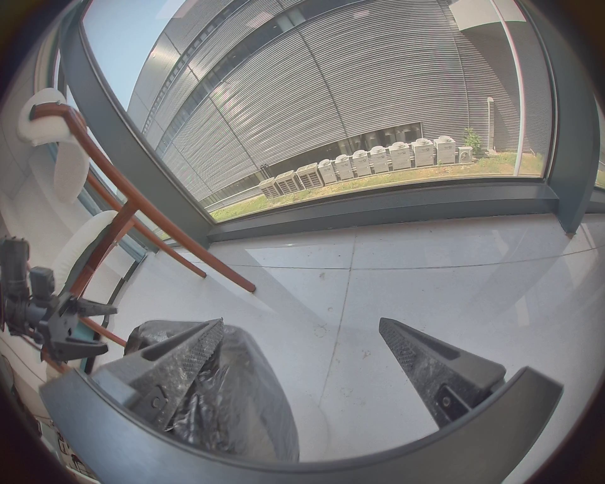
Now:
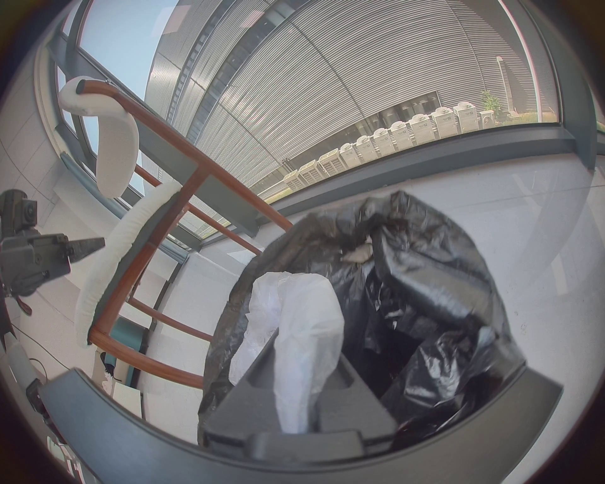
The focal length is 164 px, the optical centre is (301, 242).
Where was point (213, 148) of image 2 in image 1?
[172, 157]
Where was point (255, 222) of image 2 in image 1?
[206, 238]
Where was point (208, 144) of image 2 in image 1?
[168, 152]
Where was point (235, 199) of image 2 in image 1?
[189, 211]
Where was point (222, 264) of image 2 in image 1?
[173, 275]
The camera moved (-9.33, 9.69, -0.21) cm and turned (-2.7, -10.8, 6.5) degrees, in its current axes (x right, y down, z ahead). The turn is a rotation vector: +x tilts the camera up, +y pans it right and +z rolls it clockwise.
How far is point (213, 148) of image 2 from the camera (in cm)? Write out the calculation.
In image 1: (172, 157)
Lens distortion: too large to triangulate
Depth by eye ≈ 67.4 cm
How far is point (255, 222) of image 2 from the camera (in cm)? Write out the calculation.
In image 1: (206, 238)
Lens distortion: too large to triangulate
Depth by eye ≈ 92.2 cm
